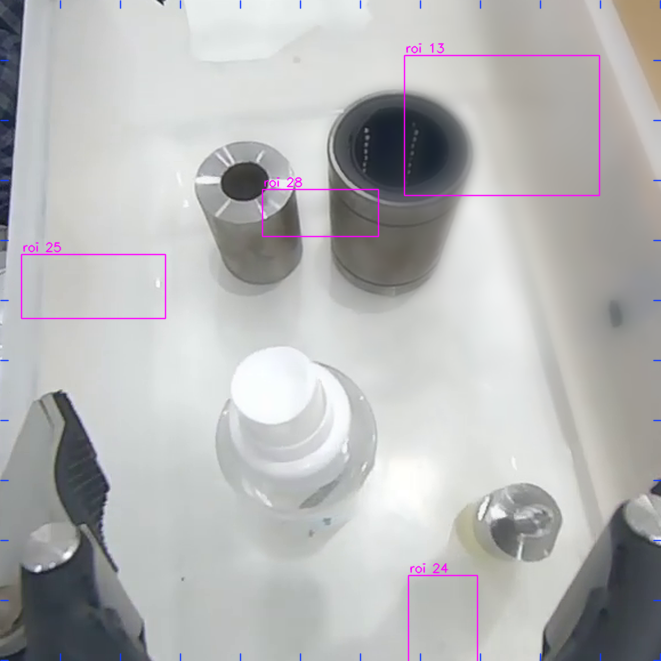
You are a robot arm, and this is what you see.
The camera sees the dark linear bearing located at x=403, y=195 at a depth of 18.4 centimeters.
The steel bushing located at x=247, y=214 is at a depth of 20.3 centimeters.
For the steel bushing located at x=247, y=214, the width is 3.5 centimeters.
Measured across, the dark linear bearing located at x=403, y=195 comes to 4.7 centimeters.
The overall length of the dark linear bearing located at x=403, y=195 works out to 8.0 centimeters.
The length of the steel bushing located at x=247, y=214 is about 6.1 centimeters.
